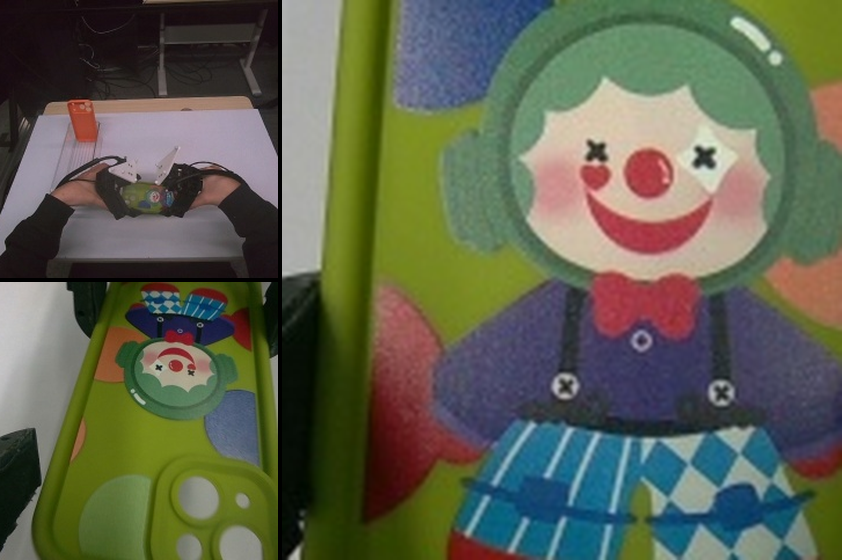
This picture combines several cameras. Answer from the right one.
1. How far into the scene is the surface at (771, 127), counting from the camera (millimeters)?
84
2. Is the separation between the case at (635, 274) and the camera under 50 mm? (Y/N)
N
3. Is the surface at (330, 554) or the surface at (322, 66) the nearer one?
surface at (330, 554)
